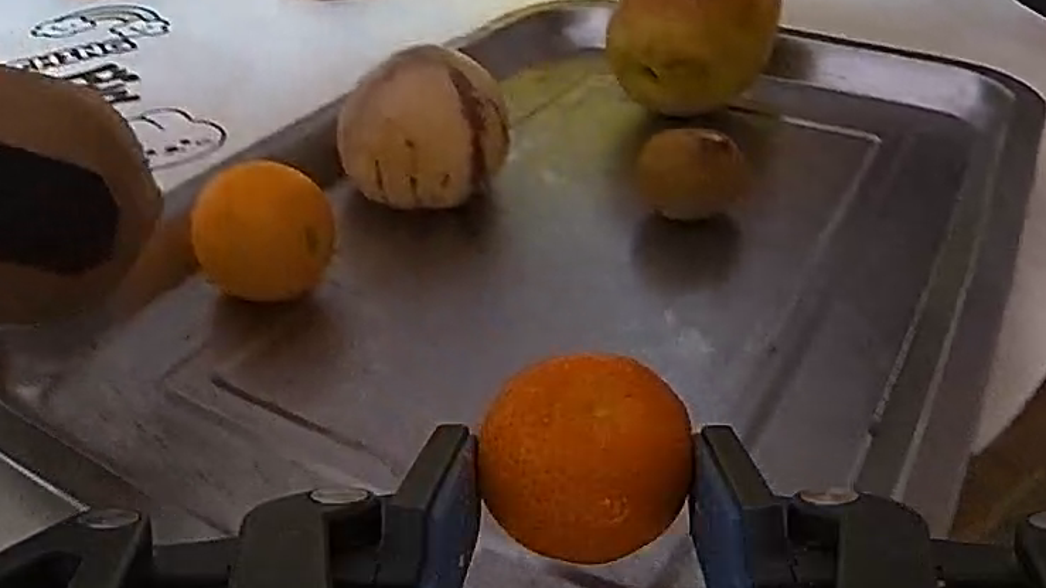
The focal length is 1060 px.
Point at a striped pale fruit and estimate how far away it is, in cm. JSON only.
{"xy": [422, 125], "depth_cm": 26.9}
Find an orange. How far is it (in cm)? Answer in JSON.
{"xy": [583, 455], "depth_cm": 12.9}
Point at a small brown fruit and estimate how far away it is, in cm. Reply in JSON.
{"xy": [690, 167], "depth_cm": 27.7}
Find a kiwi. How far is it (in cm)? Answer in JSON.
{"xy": [6, 292], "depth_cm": 17.1}
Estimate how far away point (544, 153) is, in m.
0.319
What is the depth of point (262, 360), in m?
0.225
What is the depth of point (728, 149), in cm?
28.0
